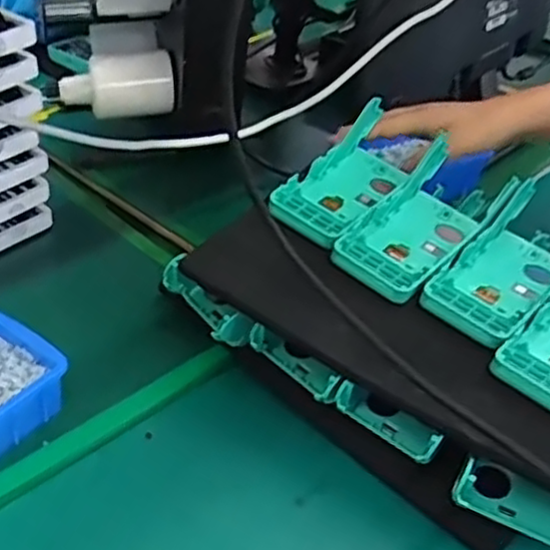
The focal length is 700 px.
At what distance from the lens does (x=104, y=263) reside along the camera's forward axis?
70.5cm

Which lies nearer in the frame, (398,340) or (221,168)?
(398,340)

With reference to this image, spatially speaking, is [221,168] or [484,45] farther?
[484,45]

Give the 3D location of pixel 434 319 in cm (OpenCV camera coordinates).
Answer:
(12.1, 3.8, 57.5)

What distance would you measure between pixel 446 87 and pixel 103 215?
0.43 metres

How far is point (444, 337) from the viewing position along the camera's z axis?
1.868ft

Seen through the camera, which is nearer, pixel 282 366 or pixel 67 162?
pixel 282 366

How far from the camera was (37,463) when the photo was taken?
499 mm

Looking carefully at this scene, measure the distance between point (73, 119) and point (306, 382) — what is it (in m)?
0.48

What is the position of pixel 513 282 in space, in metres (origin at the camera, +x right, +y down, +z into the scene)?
(0.193, 0.010, 0.624)

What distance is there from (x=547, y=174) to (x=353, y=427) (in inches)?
17.78

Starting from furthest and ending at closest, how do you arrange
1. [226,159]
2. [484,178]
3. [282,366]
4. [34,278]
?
[484,178], [226,159], [34,278], [282,366]

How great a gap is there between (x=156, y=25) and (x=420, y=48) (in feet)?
1.00

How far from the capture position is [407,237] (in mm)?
643

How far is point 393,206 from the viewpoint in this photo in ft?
2.17

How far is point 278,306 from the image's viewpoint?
52.6 centimetres

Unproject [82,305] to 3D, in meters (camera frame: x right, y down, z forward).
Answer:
(-0.190, 0.030, 0.671)

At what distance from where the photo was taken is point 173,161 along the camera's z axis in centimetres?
81.8

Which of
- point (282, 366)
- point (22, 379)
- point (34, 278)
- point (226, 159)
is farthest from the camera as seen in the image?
point (226, 159)

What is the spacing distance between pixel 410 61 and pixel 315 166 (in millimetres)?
223

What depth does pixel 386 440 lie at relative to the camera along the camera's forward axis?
54.3 centimetres

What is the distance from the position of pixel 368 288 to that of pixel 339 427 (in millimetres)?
113

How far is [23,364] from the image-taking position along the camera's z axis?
0.52 metres
